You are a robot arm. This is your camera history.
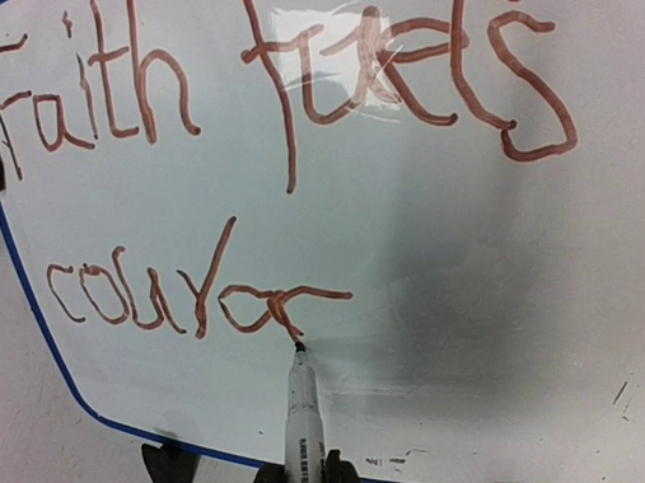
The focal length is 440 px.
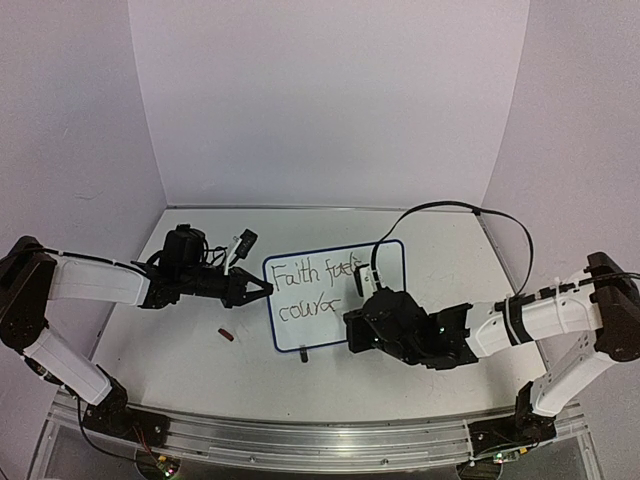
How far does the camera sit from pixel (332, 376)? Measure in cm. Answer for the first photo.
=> 14.4
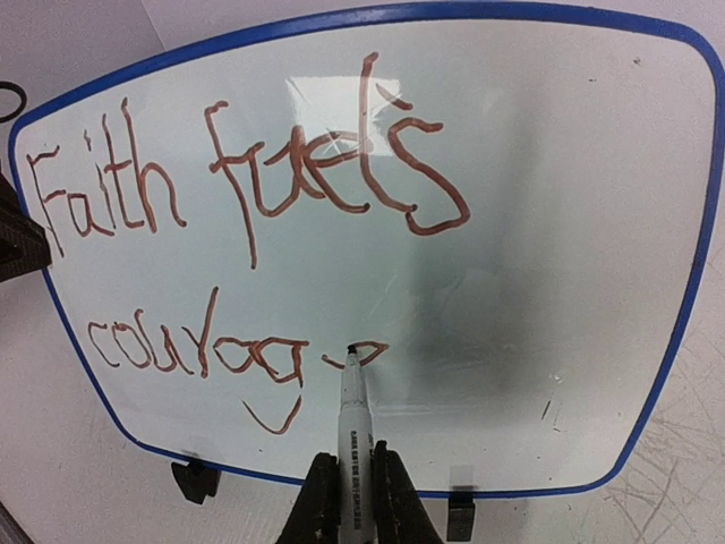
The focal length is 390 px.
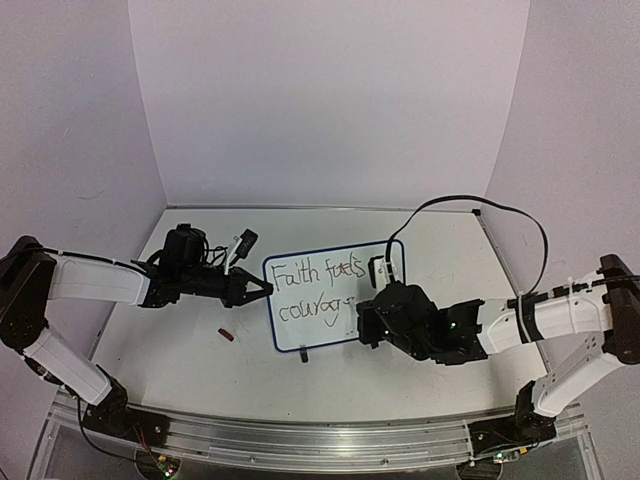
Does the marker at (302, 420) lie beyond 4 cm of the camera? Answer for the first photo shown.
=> Yes.
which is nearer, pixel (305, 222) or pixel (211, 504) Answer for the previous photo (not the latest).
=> pixel (305, 222)
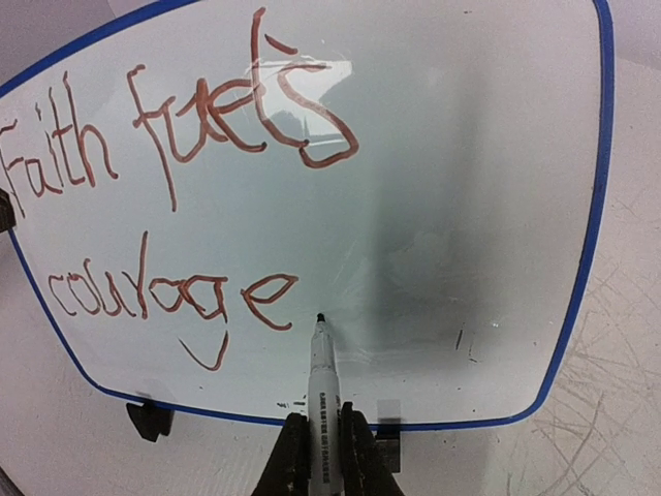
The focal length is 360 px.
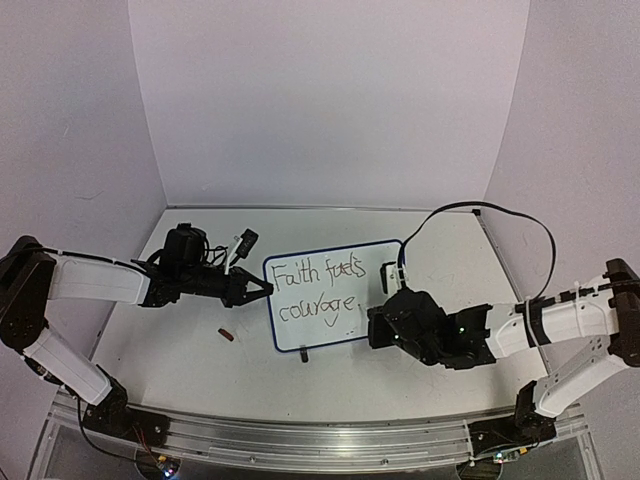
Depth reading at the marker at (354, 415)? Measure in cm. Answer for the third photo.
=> 10.7
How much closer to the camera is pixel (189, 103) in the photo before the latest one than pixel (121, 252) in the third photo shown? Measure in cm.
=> 3.5
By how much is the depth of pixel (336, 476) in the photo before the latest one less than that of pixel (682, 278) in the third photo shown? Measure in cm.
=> 3.1
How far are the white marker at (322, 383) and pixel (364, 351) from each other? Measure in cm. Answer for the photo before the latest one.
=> 4.8
